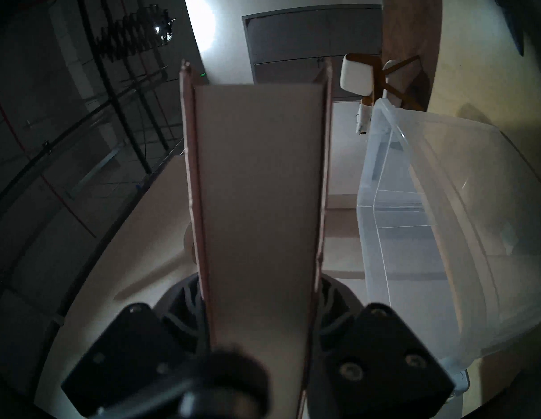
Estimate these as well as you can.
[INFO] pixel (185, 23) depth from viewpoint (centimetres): 330.8
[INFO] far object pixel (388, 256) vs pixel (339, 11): pixel (339, 11)
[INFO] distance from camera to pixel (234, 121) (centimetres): 7.4
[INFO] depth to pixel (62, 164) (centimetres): 284.3
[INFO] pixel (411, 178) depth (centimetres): 43.1
